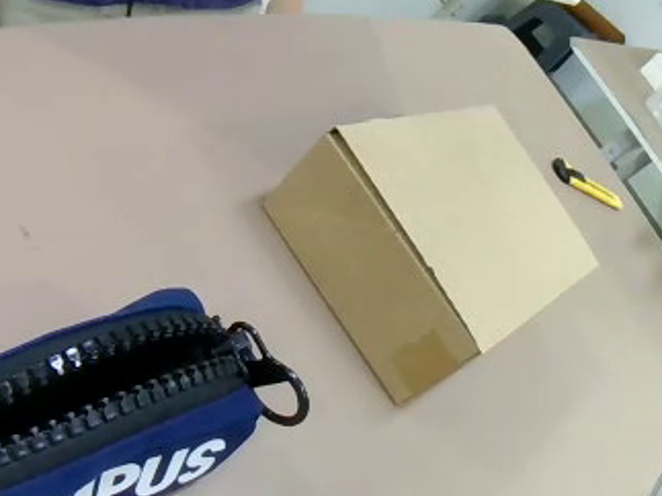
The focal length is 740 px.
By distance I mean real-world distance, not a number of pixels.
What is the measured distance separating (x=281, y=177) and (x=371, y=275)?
0.13 meters

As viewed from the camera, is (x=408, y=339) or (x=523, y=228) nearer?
(x=408, y=339)

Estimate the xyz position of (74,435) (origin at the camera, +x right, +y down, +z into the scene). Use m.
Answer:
(-0.099, 0.068, 0.265)

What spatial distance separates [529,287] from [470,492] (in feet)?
0.52

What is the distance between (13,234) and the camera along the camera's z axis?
41.3 centimetres

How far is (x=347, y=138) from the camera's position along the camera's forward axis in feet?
1.65

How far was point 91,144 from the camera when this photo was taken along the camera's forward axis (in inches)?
19.18

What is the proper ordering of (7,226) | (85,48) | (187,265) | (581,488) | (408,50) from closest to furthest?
(7,226) < (187,265) < (85,48) < (581,488) < (408,50)

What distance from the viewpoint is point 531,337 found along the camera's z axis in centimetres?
67.5

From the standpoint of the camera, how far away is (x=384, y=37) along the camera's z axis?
822 mm

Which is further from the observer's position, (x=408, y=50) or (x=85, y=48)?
(x=408, y=50)

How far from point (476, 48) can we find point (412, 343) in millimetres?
603

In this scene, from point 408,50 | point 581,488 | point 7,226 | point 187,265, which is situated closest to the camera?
point 7,226

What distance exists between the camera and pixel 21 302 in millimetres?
394

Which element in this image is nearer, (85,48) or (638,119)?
(85,48)

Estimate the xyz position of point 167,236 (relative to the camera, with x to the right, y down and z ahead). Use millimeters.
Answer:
(-108, -9, 483)

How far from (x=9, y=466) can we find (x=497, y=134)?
0.52 meters

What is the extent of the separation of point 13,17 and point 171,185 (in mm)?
272

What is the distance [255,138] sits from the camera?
0.59 m

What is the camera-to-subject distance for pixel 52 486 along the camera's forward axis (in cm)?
25.9

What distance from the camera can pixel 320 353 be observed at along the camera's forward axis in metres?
0.51

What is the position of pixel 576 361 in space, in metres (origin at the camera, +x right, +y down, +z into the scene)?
(0.242, 0.110, 0.698)
